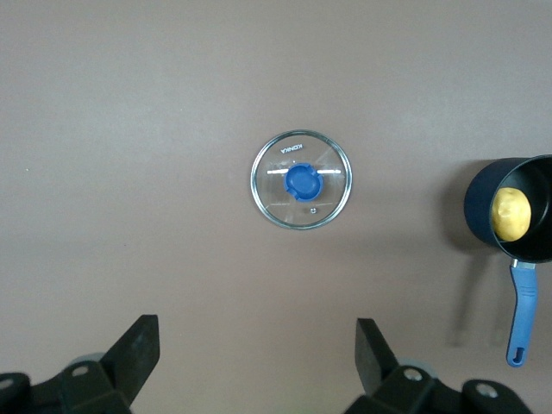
Q1. Hauling the blue knob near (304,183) over to the yellow potato, which side of the blue knob is the leading side, right or left? Format: JSON
A1. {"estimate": "right"}

Q2. Panning which way, left or right, would be a mistake if you want the yellow potato centred in the shot? Format: JSON
A2. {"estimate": "left"}

